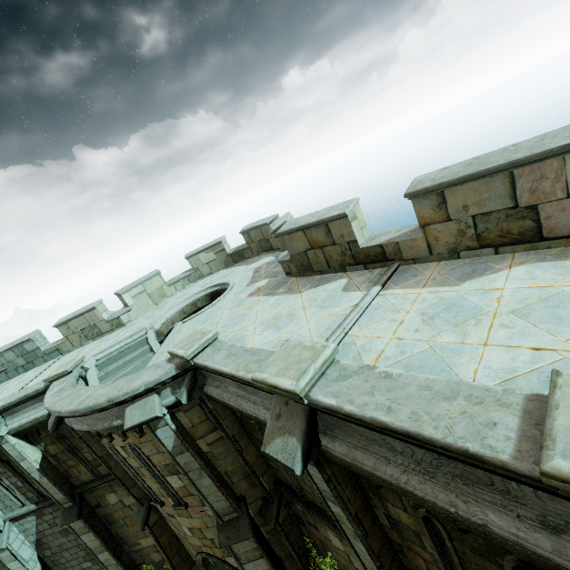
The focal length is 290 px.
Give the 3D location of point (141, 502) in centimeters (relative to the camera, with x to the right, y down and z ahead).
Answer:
(-470, 710, 951)

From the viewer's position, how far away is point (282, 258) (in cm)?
870

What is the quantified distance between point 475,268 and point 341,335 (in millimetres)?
2495

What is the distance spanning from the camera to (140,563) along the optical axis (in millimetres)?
12668

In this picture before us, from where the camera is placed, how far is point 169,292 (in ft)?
49.2

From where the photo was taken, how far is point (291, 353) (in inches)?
168

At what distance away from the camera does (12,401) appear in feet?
33.0

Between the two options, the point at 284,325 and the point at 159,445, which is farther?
the point at 159,445

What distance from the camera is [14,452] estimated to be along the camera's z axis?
10.6m

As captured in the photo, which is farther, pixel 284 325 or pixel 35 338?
pixel 35 338

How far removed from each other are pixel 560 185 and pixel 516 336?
2.38 meters

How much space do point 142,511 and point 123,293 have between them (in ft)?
28.1

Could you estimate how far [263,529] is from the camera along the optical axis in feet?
27.5

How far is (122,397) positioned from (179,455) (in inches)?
81.7

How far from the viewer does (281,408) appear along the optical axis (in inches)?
165

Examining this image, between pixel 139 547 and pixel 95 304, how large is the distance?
1067 centimetres

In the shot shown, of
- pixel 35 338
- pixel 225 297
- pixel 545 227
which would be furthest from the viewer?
pixel 35 338

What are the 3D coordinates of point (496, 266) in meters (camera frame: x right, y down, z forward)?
(3.35, -0.29, 4.61)

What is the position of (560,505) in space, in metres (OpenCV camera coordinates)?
(2.08, 1.67, 2.20)

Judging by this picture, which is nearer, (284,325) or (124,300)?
(284,325)

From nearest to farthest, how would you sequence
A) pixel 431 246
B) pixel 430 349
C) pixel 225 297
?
pixel 430 349, pixel 431 246, pixel 225 297

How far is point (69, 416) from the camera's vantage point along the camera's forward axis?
7.20 metres

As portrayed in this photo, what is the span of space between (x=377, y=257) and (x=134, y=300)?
1194 centimetres
